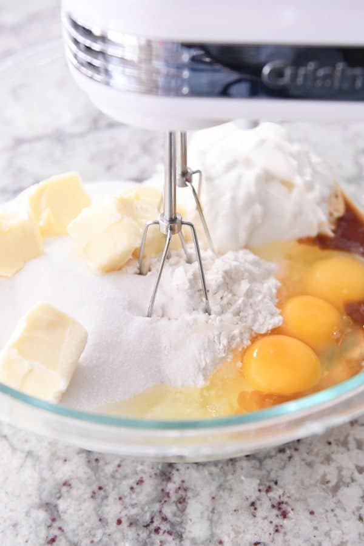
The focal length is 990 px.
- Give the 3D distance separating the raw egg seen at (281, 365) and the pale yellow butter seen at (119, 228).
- Roughly 0.13 metres.
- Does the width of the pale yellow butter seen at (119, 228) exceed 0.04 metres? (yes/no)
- Yes.
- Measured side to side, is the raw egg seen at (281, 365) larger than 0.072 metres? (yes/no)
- No.
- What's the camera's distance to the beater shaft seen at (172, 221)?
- Roughly 0.54 metres.
